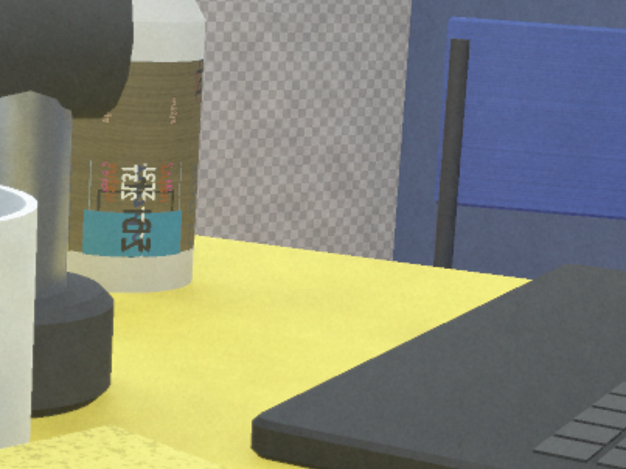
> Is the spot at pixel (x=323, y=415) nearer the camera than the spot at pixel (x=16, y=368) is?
No
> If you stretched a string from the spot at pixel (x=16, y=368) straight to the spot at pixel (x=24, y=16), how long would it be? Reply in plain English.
The estimated distance from the spot at pixel (x=24, y=16) to the spot at pixel (x=16, y=368) is 12.3cm.
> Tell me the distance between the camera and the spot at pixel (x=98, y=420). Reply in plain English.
The spot at pixel (x=98, y=420) sits 55.5cm from the camera.
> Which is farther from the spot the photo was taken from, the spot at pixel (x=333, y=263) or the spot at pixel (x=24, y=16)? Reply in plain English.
In this photo, of the spot at pixel (x=333, y=263) and the spot at pixel (x=24, y=16), the more distant one is the spot at pixel (x=333, y=263).
